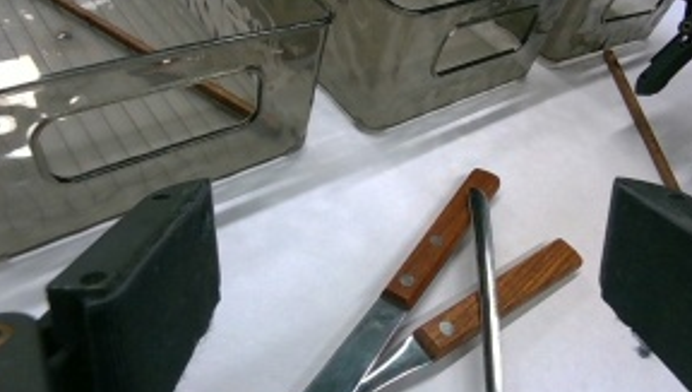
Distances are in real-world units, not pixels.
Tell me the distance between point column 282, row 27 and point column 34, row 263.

5.0 inches.

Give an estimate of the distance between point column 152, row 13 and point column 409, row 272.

8.9 inches.

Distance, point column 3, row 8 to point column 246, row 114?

6.1 inches.

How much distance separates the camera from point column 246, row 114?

10.5 inches.

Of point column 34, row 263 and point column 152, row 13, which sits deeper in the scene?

Point column 152, row 13.

